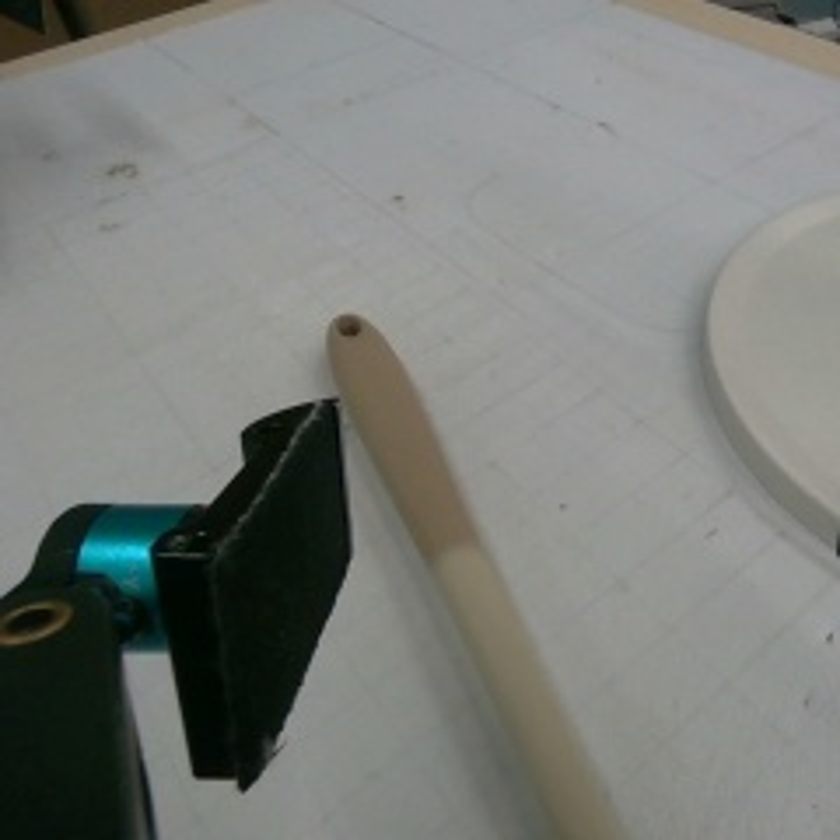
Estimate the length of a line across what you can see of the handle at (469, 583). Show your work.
Real size ≈ 1.7 cm
Edge pixels: (441, 597), (498, 569)
Size in pixels = sqrt((498 - 441)^2 + (597 - 569)^2) = 64 px
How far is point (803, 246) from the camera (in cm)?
29.8
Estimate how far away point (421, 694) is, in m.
0.193
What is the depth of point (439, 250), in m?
0.323
